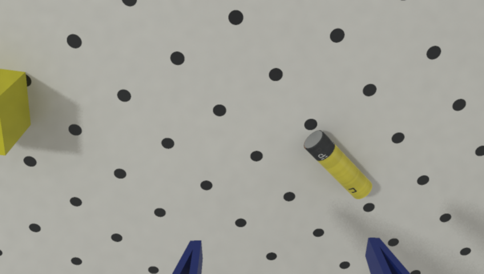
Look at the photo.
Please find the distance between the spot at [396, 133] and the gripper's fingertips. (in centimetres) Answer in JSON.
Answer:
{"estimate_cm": 12.5}
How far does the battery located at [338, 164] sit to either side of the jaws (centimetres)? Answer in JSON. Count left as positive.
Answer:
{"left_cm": -4.0}
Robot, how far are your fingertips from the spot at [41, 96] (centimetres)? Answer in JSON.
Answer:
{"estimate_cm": 16.1}
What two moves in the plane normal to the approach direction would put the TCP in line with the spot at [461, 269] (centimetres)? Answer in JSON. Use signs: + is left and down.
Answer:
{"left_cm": -14.4, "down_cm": 11.9}
